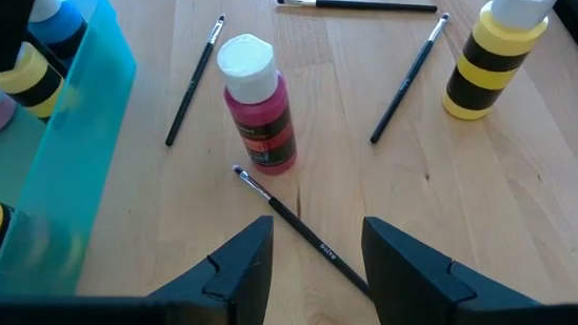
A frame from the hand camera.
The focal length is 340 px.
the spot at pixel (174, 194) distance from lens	242 mm.
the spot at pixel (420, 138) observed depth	243 mm.
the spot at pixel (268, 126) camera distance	189 mm.
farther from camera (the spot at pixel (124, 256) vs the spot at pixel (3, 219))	The spot at pixel (124, 256).
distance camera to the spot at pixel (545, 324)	39 mm.
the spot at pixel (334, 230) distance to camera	218 mm.
